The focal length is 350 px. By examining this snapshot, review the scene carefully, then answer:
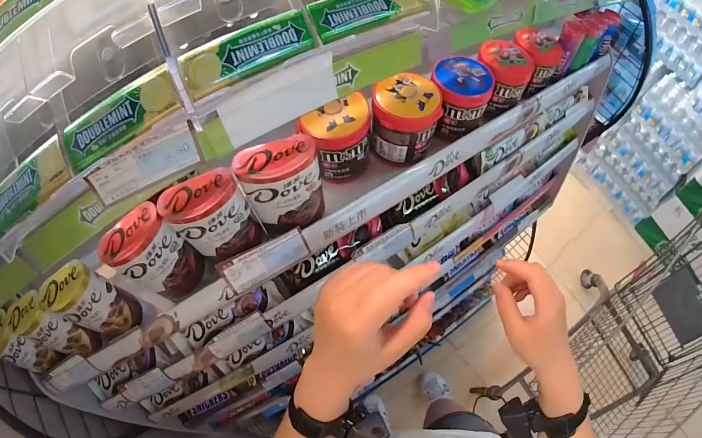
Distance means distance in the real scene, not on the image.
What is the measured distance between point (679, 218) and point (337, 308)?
71.29 inches

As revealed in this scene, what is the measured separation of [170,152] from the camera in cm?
19.2

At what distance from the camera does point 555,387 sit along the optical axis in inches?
11.12

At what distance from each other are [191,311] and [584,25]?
55.3 cm

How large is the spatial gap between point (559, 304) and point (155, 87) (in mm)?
358

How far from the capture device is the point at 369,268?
0.835 feet

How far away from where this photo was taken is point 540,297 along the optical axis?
0.28m

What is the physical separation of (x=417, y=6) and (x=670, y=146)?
1704mm

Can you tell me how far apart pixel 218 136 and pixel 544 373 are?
13.73 inches

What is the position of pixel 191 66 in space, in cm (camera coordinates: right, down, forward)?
(-9.3, -8.1, 16.7)

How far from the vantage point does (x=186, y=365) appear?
1.101 ft

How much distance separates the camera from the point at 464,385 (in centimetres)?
122.9

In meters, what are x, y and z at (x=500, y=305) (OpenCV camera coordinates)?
(0.139, 0.086, 0.304)

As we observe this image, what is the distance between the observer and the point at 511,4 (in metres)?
0.24

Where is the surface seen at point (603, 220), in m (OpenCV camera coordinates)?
(1.501, 0.053, 1.697)

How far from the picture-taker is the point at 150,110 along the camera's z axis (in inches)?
6.45

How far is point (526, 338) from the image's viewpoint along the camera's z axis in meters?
0.29
